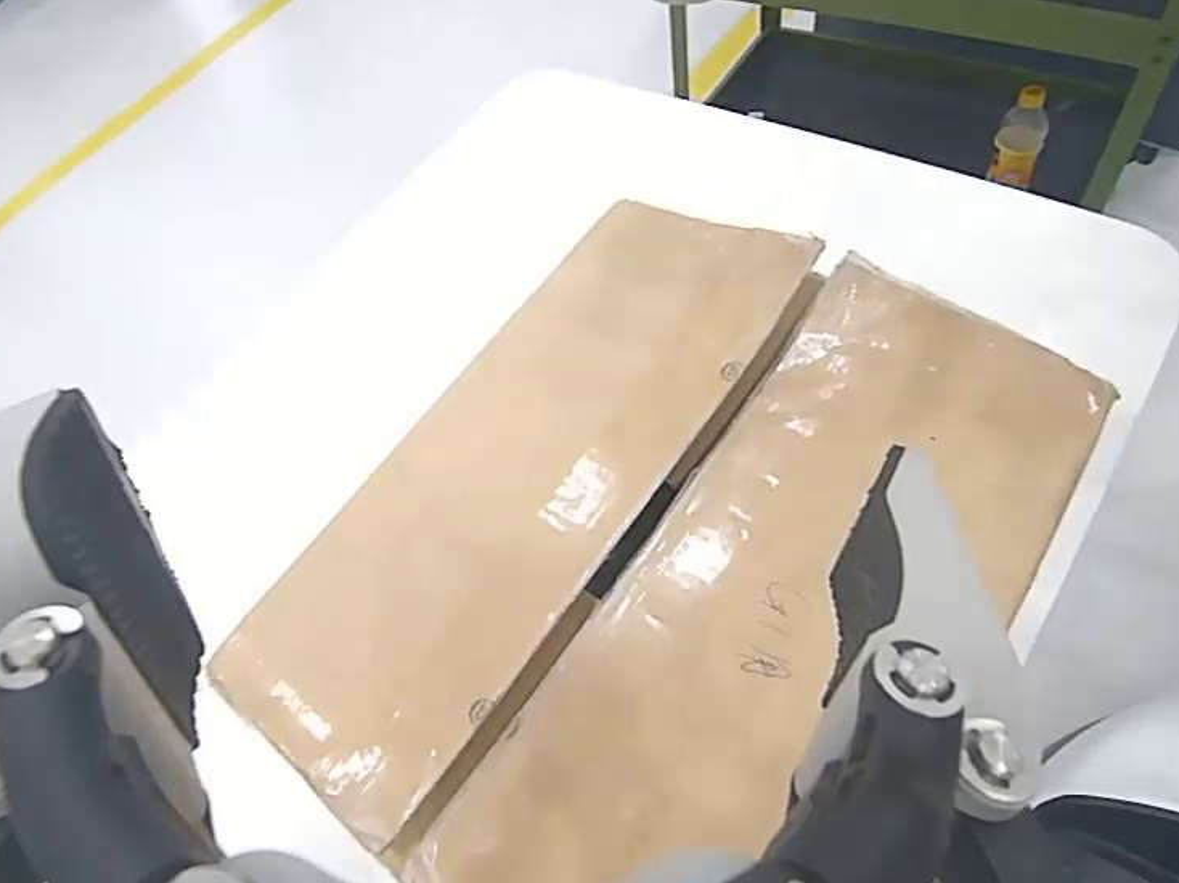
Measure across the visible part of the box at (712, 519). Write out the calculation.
True size ~ 30.7 cm
Edges: (393, 870), (920, 292)
Size in pixels = sqrt((920 - 393)**2 + (870 - 292)**2) = 782 px
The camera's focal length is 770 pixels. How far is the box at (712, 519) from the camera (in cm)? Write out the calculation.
Depth = focal length * true size / size in pixels = 770 * 30.7 / 782 = 30.2 cm
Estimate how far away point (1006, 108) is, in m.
1.189
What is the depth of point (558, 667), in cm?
27.5
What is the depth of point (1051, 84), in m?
1.146
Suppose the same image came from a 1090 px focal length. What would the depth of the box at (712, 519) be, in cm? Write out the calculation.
Depth = focal length * true size / size in pixels = 1090 * 30.7 / 782 = 42.8 cm
